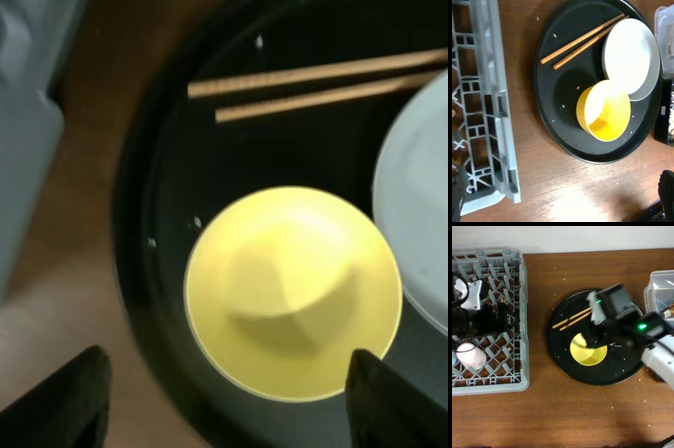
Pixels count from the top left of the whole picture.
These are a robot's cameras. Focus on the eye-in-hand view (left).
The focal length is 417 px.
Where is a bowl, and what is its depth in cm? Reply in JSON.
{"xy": [293, 292], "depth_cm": 27.7}
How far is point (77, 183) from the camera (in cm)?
31.1
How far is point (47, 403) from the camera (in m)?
0.066
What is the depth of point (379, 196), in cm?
26.4
